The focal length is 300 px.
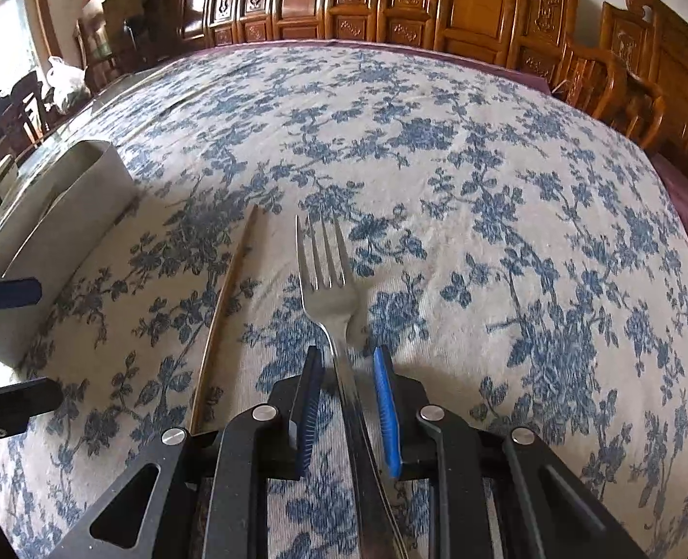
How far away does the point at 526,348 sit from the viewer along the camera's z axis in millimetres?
127

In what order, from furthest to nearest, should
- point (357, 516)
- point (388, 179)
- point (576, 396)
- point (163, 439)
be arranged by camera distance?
point (388, 179), point (576, 396), point (357, 516), point (163, 439)

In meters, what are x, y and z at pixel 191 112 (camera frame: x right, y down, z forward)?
(-0.192, -0.210, 0.298)

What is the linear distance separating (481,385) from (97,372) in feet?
0.678

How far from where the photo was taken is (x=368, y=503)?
0.093 m

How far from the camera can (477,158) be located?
212 mm

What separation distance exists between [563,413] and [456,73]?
1.454 feet

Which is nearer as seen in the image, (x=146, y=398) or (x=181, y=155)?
(x=146, y=398)

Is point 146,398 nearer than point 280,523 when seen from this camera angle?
No

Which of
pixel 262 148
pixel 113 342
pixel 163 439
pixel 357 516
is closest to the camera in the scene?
pixel 163 439

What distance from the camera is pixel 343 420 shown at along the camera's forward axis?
4.50 inches

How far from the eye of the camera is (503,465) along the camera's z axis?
6.1cm

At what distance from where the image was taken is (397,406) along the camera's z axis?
84mm

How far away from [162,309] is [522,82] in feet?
3.323

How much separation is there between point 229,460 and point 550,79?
1194 millimetres

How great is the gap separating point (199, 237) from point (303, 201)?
7.1 cm

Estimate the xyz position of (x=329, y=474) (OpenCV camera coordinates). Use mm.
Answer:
(-6, 79, 102)

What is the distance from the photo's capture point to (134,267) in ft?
0.540

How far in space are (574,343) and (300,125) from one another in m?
0.270

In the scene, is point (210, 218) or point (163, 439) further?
point (210, 218)

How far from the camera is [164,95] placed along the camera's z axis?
1.210 ft

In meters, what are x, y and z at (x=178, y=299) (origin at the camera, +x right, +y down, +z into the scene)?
(-0.093, 0.011, 0.150)

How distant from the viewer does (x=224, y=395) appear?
121 millimetres
